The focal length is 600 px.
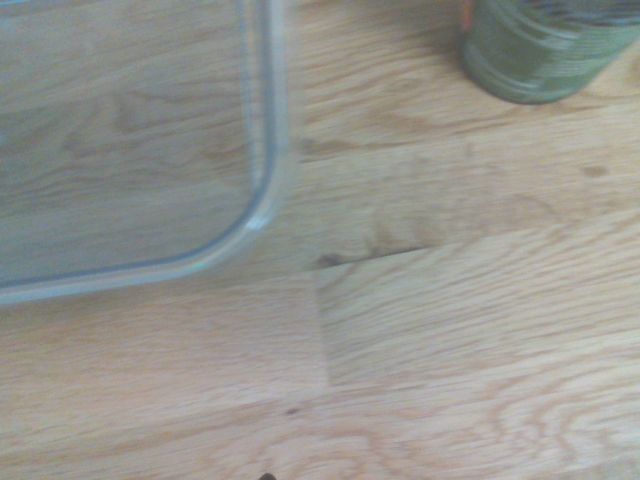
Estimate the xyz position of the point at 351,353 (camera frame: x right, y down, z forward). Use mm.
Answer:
(15, 57, 292)

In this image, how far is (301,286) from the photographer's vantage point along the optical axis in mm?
299

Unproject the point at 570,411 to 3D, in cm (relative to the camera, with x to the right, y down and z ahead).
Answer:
(11.6, 8.2, 28.5)

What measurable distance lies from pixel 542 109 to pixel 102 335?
9.76 inches

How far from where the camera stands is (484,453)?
28.2cm

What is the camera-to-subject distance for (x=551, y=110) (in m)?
0.31

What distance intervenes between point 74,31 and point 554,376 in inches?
11.90

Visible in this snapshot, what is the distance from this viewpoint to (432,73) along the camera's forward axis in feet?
1.05

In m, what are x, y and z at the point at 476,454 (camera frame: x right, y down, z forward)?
(0.071, 0.101, 0.282)

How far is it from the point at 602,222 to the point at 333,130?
0.465ft

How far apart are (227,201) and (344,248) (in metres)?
0.07

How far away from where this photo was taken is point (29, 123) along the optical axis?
12.56 inches

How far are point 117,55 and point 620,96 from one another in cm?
26.4

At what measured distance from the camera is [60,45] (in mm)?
327

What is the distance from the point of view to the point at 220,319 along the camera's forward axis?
29.7 cm

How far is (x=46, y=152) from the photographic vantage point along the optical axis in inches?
12.43

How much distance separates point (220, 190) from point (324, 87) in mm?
77

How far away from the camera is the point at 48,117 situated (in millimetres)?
320
